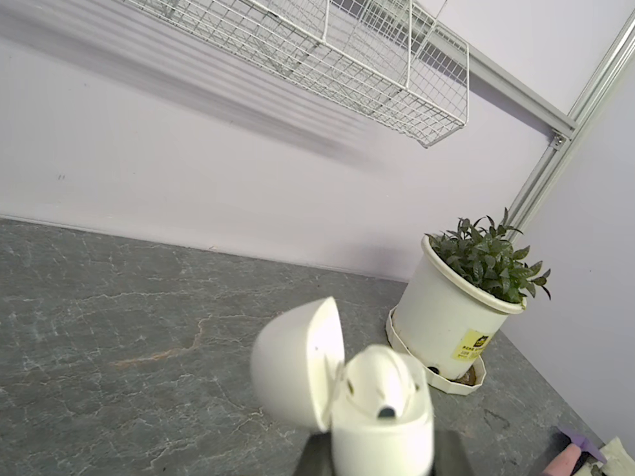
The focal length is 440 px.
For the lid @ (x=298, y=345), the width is 1.9 centimetres.
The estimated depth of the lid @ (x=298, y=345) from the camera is 8.9 centimetres.
